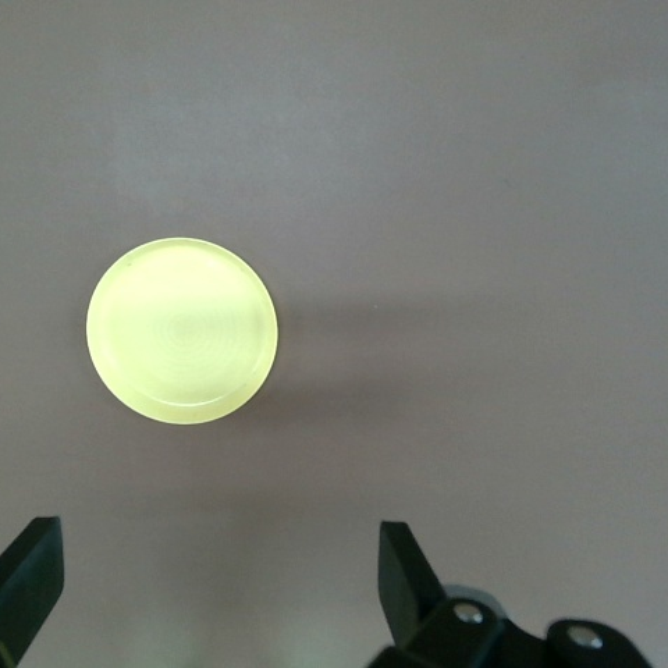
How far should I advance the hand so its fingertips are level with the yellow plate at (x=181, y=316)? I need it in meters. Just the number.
0.377
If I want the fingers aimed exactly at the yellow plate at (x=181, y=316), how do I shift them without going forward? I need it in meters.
left by 0.064; up by 0.036
